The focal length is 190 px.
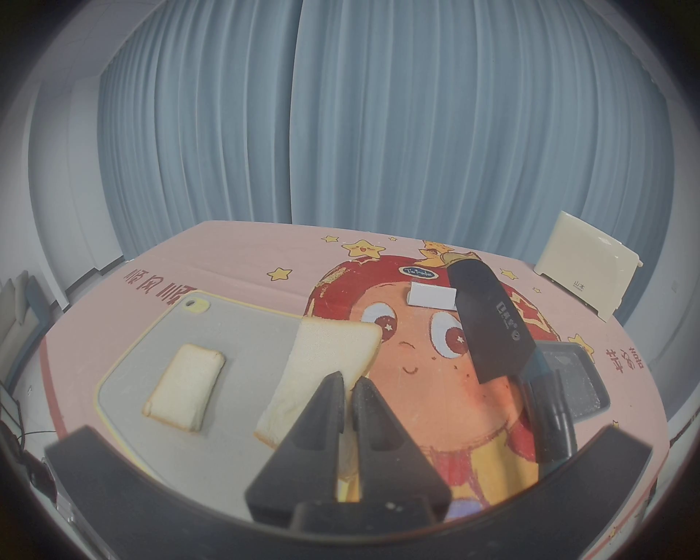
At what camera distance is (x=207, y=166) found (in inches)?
35.36

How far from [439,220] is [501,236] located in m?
0.380

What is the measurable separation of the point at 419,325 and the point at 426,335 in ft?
0.052

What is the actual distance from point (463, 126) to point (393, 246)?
74.0cm

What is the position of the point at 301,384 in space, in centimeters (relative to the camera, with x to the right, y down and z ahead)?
(-2.5, 5.3, 8.8)

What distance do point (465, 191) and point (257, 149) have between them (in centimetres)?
104.0

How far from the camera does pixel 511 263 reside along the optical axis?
366mm

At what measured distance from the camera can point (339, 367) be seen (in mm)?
89

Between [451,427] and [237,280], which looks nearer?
[451,427]

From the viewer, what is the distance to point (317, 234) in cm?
41.0

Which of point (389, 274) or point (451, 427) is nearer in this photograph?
point (451, 427)

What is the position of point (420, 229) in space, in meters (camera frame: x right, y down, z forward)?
(0.352, -0.250, 0.887)

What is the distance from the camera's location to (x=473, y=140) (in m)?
0.605

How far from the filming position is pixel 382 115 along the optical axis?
640 mm

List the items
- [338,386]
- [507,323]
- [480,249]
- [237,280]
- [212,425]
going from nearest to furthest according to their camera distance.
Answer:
1. [338,386]
2. [212,425]
3. [507,323]
4. [237,280]
5. [480,249]

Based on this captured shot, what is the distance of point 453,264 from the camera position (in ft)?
0.779

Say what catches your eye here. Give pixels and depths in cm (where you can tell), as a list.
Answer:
- cream toaster (586, 264)
- small white block (432, 295): 22.1 cm
- black knife (495, 327): 14.5 cm
- dark tray (577, 372)
- grey cutting board (241, 451)

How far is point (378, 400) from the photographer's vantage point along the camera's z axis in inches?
2.71
